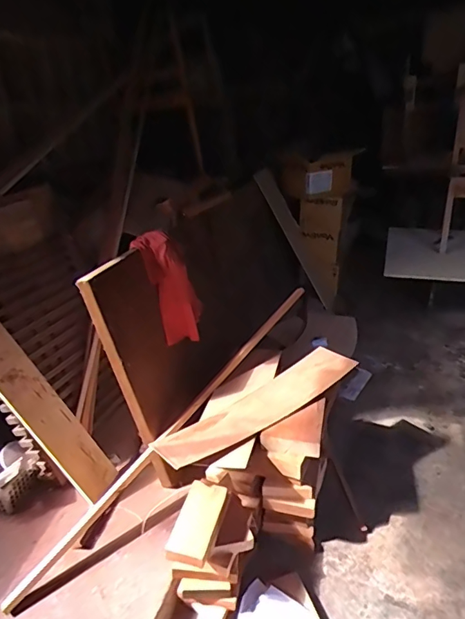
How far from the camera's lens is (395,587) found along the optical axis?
130.3cm

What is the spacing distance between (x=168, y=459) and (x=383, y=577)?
2.376 feet

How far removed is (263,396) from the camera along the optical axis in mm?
1495

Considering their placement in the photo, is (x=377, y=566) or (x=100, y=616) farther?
(x=377, y=566)

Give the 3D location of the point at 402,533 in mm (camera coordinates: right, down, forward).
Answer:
(540, 709, 1440)

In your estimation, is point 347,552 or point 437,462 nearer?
point 347,552

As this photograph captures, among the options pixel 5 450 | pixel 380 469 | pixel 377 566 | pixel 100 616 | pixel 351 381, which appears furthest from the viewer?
pixel 351 381

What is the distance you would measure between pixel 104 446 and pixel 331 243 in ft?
5.854

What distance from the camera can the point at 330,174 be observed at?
2.644 meters

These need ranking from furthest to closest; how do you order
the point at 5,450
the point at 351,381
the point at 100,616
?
the point at 351,381 > the point at 5,450 > the point at 100,616

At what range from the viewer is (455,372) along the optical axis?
217.2 cm

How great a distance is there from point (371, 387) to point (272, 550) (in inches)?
37.61

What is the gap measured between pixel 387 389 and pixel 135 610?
1369mm

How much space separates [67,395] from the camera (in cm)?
168.2

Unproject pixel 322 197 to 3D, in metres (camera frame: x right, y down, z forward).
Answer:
(0.532, -0.665, 2.689)

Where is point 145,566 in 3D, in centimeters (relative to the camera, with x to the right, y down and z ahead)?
(-24.9, 73.3, 129.5)

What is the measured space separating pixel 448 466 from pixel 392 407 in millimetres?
356

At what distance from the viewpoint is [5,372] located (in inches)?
54.61

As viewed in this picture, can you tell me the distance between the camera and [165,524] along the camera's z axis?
4.624 ft

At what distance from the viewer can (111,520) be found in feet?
4.700

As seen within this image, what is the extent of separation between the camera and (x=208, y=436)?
1.338 m

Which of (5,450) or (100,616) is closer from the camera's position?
(100,616)

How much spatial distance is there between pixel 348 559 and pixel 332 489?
0.220m
